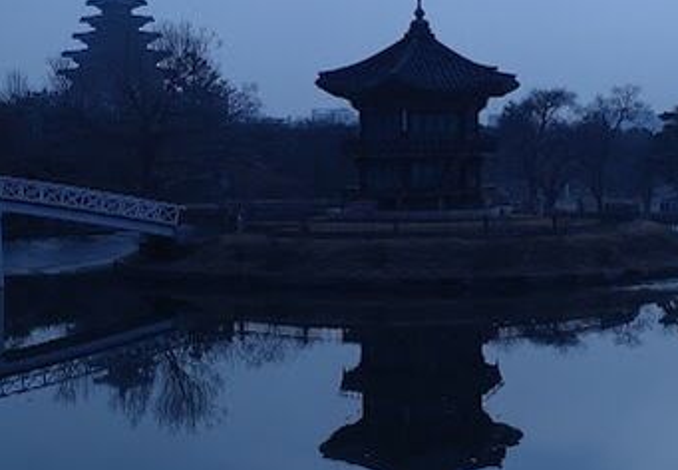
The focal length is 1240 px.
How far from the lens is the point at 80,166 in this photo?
168ft

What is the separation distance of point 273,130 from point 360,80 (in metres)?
27.7

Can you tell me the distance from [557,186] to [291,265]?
113 ft

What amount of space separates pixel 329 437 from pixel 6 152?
124ft

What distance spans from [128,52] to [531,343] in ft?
194

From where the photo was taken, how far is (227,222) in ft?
131

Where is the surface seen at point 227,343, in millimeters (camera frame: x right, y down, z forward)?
(-2273, 2221, 25747)

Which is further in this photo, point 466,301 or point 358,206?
point 358,206

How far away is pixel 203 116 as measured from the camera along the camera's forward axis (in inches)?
2211

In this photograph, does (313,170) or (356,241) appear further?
(313,170)

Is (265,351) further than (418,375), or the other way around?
(265,351)

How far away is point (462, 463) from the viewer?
14724 millimetres

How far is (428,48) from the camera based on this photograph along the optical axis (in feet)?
137

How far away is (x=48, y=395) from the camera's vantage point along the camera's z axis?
20.3 m

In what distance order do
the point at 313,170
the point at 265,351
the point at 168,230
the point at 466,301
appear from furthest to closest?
the point at 313,170, the point at 168,230, the point at 466,301, the point at 265,351

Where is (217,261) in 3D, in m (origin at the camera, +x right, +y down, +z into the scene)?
(-3.49, 0.77, 36.18)

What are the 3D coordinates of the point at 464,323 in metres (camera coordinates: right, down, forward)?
(2.76, 1.95, 27.26)

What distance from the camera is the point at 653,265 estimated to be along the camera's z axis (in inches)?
1414

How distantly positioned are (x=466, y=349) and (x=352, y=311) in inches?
265

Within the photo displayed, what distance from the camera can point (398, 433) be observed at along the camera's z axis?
16.5 m

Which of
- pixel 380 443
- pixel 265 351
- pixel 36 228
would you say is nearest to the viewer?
pixel 380 443

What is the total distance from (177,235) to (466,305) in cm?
1137

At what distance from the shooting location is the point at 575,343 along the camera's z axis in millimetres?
24276
